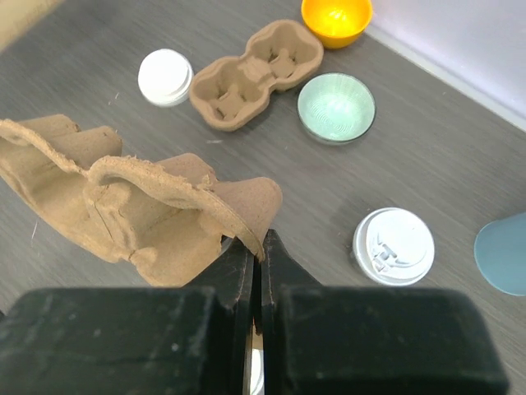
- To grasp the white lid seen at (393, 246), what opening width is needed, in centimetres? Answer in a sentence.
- I'd put it at 8.5 cm.
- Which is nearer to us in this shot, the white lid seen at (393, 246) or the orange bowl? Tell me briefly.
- Looks like the white lid.
